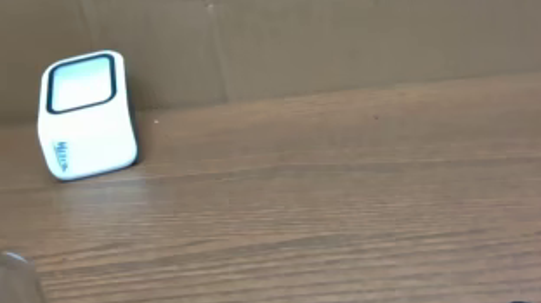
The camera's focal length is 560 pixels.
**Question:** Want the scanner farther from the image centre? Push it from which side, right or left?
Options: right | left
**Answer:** right

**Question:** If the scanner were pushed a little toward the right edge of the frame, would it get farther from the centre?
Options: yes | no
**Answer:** no

